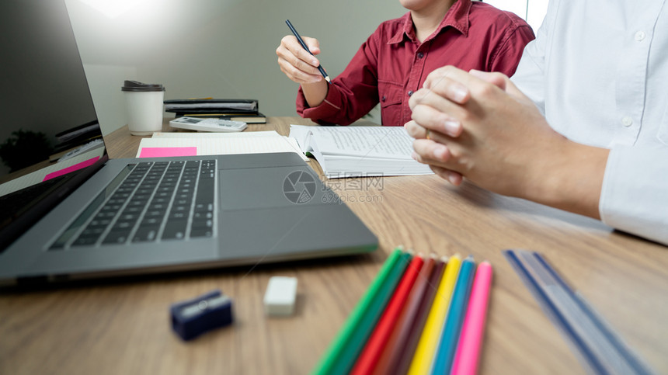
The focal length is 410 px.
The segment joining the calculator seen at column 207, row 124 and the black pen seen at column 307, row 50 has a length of 30 cm.
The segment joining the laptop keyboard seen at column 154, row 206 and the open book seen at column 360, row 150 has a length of 34 cm.
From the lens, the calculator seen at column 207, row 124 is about 100 cm away.
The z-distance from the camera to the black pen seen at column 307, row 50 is 91 cm.
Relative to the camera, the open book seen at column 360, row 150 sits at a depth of 68 cm.
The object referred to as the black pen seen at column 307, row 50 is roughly 17 cm long.
